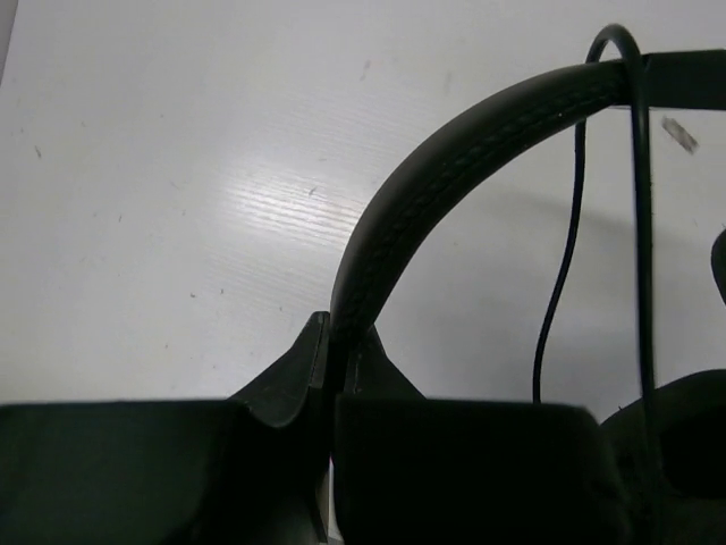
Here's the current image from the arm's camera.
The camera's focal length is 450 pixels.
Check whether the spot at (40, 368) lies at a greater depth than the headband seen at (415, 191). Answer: Yep.
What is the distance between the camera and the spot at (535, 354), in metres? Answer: Depth: 0.343m.
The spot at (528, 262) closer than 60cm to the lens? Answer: Yep.
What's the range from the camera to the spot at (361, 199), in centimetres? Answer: Its depth is about 35.1cm.
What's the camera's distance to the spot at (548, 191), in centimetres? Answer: It's 33.6cm away.
